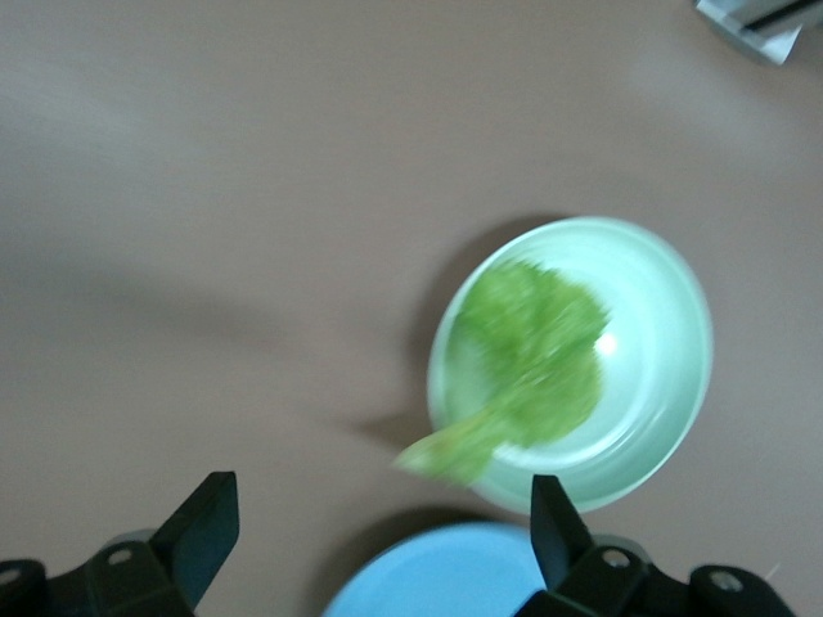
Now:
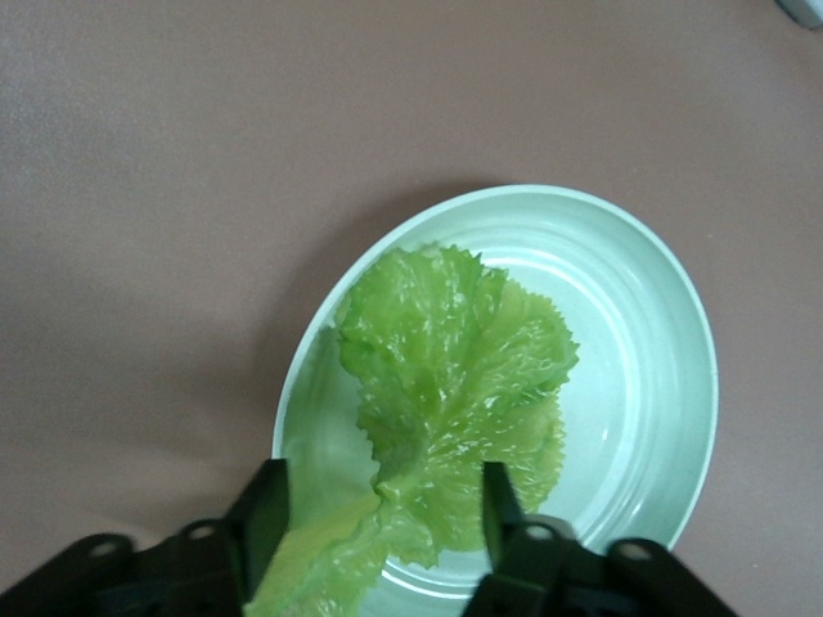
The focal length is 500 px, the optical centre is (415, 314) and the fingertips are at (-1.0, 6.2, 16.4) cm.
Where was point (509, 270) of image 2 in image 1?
[558, 270]
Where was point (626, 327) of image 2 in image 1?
[640, 299]
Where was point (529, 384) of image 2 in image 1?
[574, 341]
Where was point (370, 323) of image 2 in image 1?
[477, 311]
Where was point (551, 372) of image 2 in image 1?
[587, 332]
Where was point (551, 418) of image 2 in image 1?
[590, 361]
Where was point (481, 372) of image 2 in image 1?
[544, 334]
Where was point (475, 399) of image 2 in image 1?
[541, 351]
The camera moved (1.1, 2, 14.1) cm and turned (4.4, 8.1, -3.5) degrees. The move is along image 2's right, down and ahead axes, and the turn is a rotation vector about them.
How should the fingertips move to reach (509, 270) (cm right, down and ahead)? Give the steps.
In image 1: (558, 270)
Lens distortion: small
Without the rotation = (558, 270) rotated by (-4.4, -8.1, 3.5) degrees = (485, 316)
Shift in y = 316 - 270 = 46 px
Pixels from centre = 316 - 314 = 2 px
Depth = (focal length * move down - pixels from centre * move ahead) / shift = (500 * 2 - 2 * 14.1) / 46 = (1000 - 28.2) / 46 = 971.8 / 46 = 21.1 cm
Right of the camera = (x - centre x) * depth / focal length = (509 - 415) * 21.1 / 500 = 4.0 cm
Down from the camera = (y - centre y) * depth / focal length = (270 - 314) * 21.1 / 500 = -1.9 cm
From the fingertips = (right, down, depth) - fingertips = (4.0, -1.9, 21.1) - (-1.0, 6.2, 16.4) = (5.0, -8.1, 4.7) cm
Is that point where the fingertips would close? no
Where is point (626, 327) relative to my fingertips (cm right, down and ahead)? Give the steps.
In image 1: (640, 299)
Lens distortion: small
Without the rotation = (640, 299) rotated by (-4.4, -8.1, 3.5) degrees = (559, 348)
Shift in x = 559 - 626 = -67 px
Pixels from centre = 559 - 415 = 144 px
Depth = (focal length * move right - pixels from centre * move ahead) / shift = (500 * 1.1 - 144 * 14.1) / (-67) = (550 - 2030.4) / (-67) = -1480.4 / (-67) = 22.1 cm
Right of the camera = (x - centre x) * depth / focal length = (626 - 415) * 22.1 / 500 = 9.3 cm
Down from the camera = (y - centre y) * depth / focal length = (327 - 314) * 22.1 / 500 = 0.6 cm
From the fingertips = (right, down, depth) - fingertips = (9.3, 0.6, 22.1) - (-1.0, 6.2, 16.4) = (10.3, -5.6, 5.7) cm
Is that point where the fingertips would close? no
